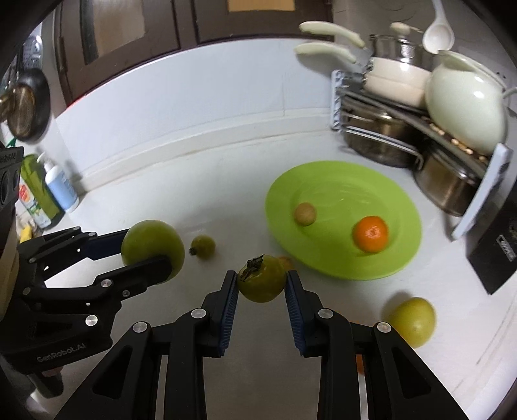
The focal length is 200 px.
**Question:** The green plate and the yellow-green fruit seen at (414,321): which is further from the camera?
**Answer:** The green plate

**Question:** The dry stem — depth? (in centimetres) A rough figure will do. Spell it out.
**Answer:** Eleven centimetres

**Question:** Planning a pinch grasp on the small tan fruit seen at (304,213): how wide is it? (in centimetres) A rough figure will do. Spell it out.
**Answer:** Three centimetres

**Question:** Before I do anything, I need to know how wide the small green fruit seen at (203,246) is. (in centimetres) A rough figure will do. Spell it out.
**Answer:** Three centimetres

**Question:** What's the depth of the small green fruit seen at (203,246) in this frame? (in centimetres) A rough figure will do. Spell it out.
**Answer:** Twenty-two centimetres

